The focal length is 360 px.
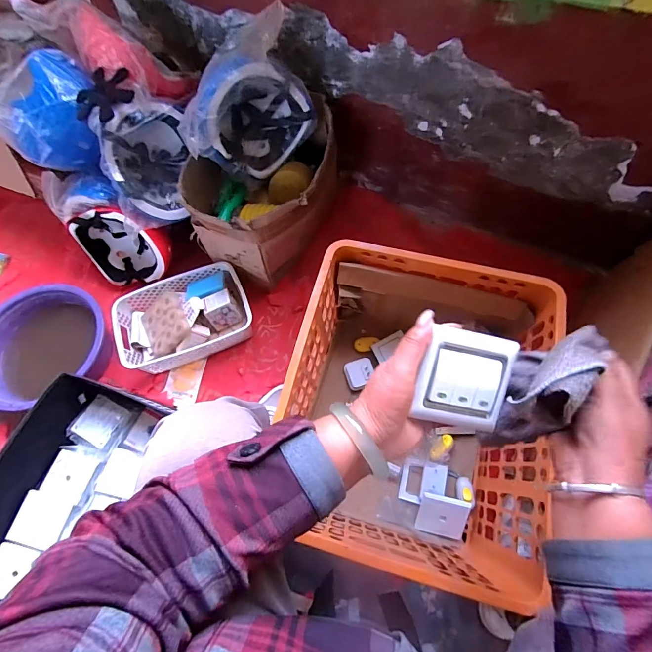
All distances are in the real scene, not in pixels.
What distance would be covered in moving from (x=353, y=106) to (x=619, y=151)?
1.740 ft

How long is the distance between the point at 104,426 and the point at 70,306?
39.9cm

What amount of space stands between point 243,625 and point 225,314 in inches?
25.30

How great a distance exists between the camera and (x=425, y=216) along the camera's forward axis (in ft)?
3.206

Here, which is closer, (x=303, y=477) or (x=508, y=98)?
(x=303, y=477)

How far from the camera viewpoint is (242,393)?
851mm

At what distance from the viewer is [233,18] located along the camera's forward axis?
0.737 meters

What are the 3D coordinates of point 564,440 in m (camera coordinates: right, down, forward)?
(0.205, 0.099, 0.309)

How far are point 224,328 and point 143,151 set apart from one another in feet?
1.440

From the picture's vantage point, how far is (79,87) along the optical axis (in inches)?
27.83

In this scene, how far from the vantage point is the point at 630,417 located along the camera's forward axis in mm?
282

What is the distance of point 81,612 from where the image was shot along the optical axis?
199 mm

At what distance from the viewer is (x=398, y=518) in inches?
28.03

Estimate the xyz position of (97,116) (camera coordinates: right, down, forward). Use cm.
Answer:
(-42.5, -39.0, 66.8)

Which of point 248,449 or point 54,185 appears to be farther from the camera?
point 54,185

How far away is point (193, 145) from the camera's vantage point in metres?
0.669

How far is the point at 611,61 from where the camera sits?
22.03 inches

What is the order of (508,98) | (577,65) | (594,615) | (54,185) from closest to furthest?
(594,615) < (577,65) < (508,98) < (54,185)

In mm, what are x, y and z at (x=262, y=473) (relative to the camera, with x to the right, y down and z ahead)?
(-49, 114, 278)

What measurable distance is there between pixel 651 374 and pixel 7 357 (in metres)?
1.329

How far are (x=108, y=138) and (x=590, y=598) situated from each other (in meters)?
0.931

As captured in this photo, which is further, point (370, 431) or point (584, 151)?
point (584, 151)

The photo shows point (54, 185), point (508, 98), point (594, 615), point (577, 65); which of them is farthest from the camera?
point (54, 185)
